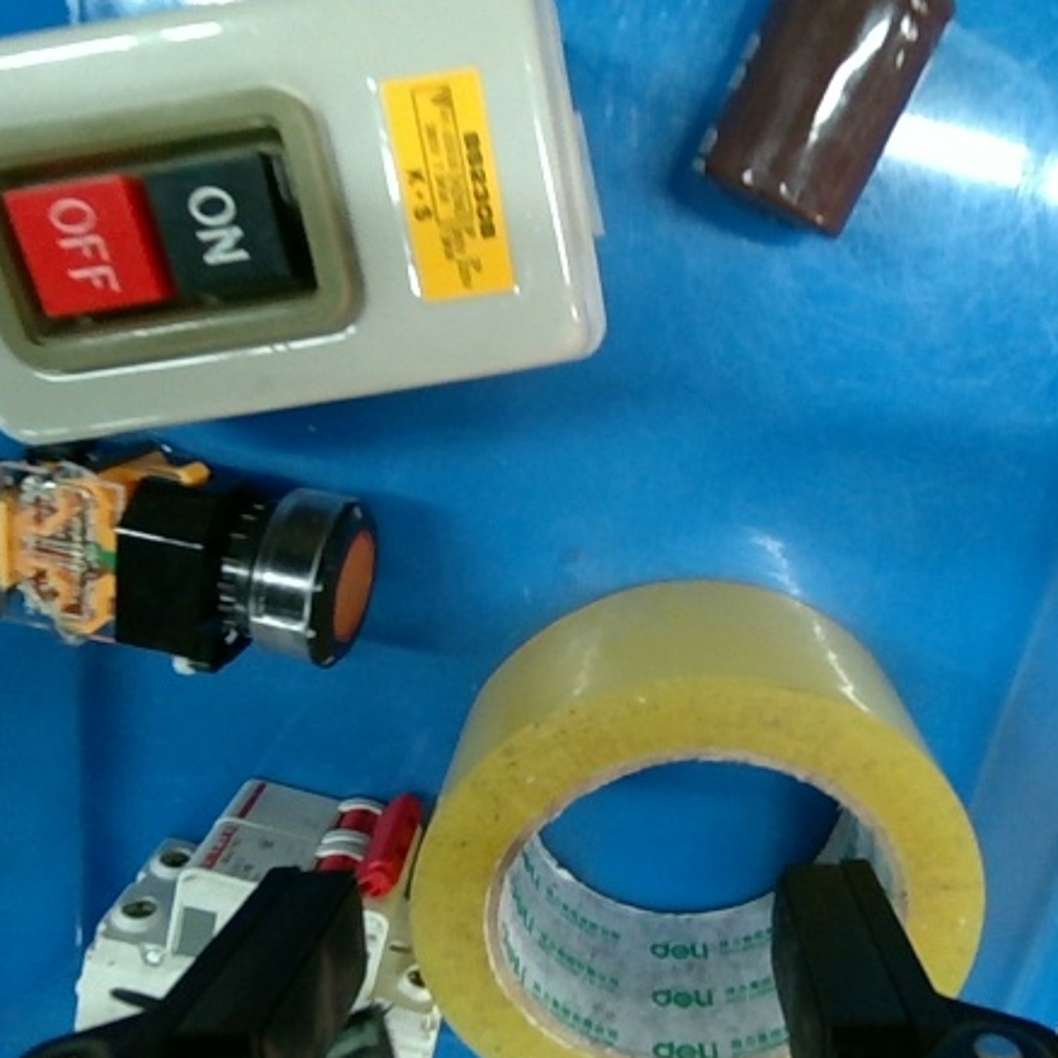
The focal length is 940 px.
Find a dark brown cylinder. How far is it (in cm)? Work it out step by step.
Position in the image: (827, 97)
Edge pixels: (757, 45), (897, 117)
Span in pixels = sqrt((897 - 757)**2 + (117 - 45)**2) = 157 px
Actual span ~ 2.7 cm
Distance = focal length * actual span / span in pixels = 940 * 2.7 / 157 = 16.2 cm
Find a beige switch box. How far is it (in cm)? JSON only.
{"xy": [235, 204], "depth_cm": 13.2}
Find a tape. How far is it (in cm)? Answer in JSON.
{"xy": [701, 849], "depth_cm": 23.7}
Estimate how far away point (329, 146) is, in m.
0.131
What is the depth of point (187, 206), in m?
0.132
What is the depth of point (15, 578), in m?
0.180
